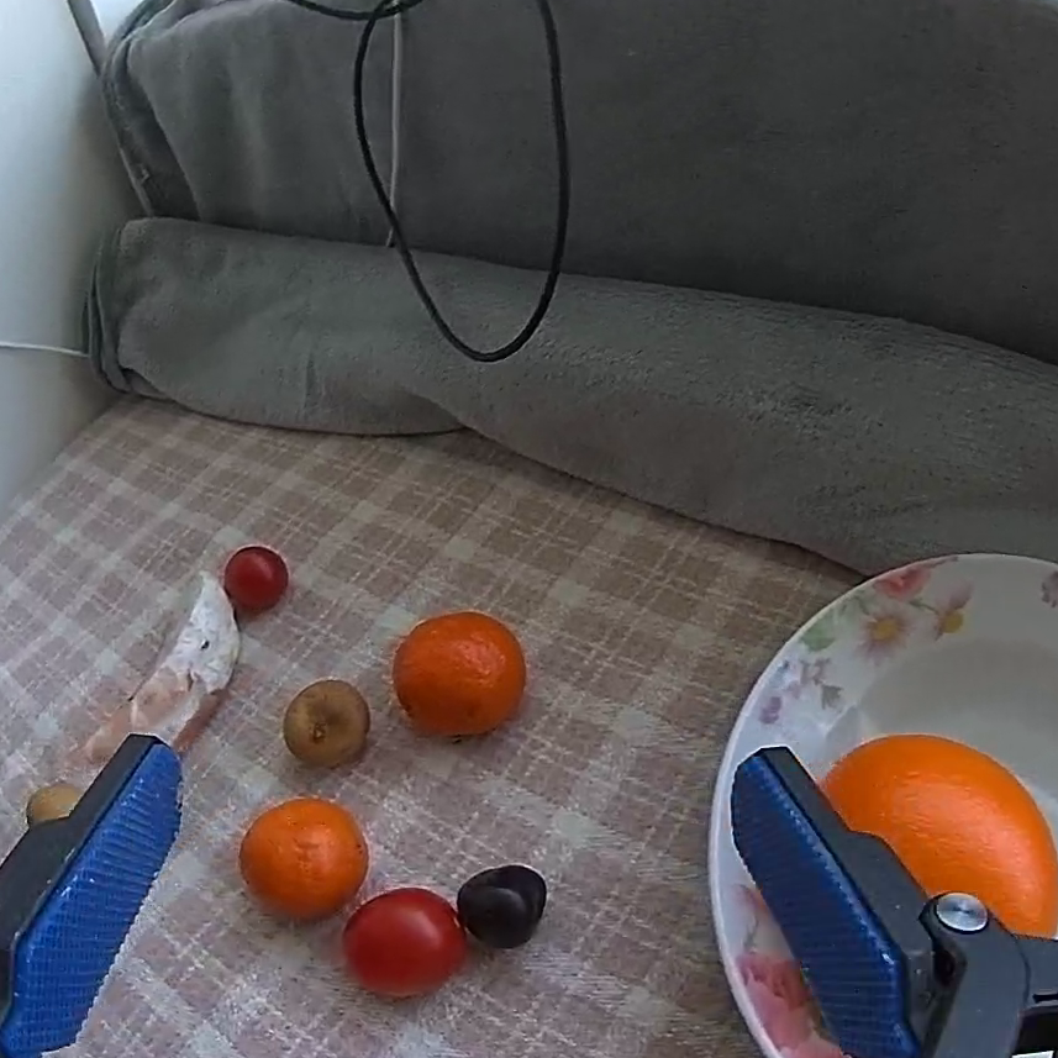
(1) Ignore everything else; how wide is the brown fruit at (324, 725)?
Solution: 1.1 inches.
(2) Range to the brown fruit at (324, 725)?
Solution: 9.0 inches.
